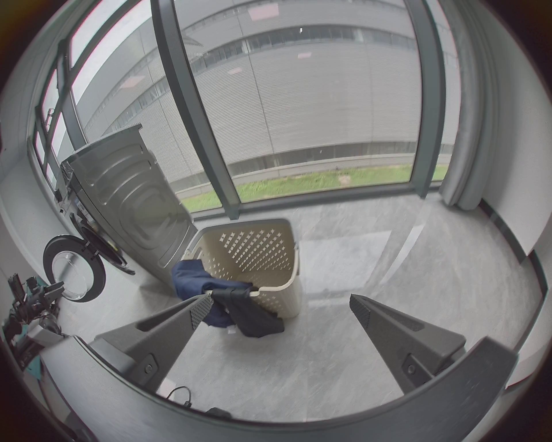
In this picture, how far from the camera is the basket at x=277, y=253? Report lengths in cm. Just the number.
62.4

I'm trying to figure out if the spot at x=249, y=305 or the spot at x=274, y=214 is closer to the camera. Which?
spot at x=249, y=305

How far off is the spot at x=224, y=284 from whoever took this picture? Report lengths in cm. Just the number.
42.5

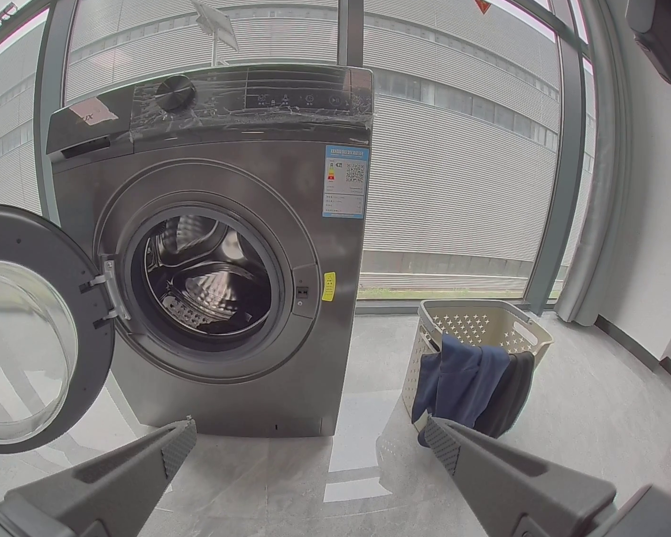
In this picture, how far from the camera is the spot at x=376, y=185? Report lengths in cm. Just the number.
119.0

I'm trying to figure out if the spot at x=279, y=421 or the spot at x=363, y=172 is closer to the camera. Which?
spot at x=363, y=172

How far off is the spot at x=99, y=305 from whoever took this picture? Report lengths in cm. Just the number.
33.4

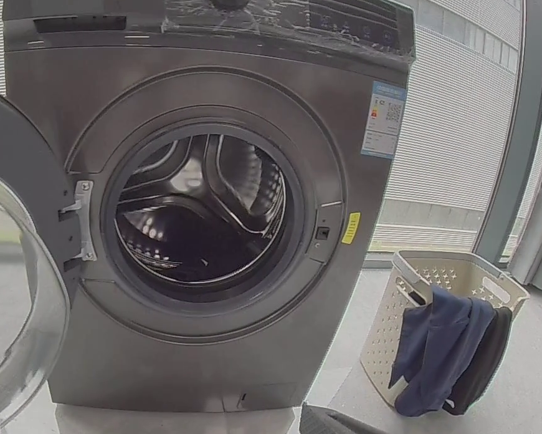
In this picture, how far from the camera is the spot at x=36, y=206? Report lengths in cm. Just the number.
30.8

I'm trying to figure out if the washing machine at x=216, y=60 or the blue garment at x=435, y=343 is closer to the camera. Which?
washing machine

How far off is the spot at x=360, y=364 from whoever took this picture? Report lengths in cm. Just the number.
97.4

